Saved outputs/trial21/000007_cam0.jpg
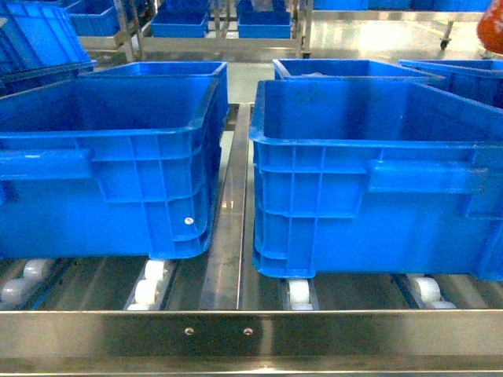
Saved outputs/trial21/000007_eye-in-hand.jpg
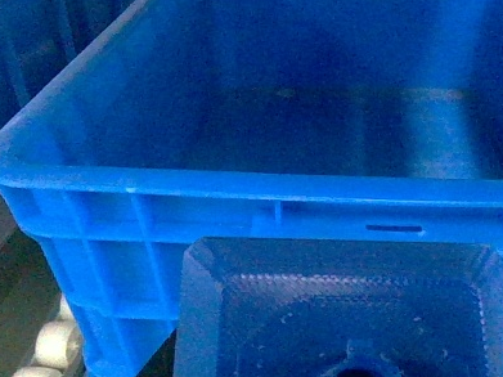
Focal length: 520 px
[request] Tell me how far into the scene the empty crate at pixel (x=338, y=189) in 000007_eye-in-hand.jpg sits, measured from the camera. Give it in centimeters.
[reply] 17.7cm
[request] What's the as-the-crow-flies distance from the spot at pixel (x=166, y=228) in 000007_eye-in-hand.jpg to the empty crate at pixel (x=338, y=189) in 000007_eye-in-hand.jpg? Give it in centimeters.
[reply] 6.8cm
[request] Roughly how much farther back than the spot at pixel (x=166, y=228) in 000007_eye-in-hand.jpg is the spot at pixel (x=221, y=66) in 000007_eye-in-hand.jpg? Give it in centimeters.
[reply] 39.2cm
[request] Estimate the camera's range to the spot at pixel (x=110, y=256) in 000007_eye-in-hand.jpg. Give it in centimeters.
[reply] 21.8cm
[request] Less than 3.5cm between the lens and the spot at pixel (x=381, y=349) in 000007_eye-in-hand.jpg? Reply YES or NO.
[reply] NO
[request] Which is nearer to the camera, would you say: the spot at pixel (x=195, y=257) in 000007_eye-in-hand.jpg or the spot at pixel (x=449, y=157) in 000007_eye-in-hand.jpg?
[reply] The spot at pixel (x=195, y=257) in 000007_eye-in-hand.jpg
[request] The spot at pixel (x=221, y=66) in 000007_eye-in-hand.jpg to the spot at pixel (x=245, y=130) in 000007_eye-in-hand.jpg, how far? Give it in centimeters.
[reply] 9.7cm
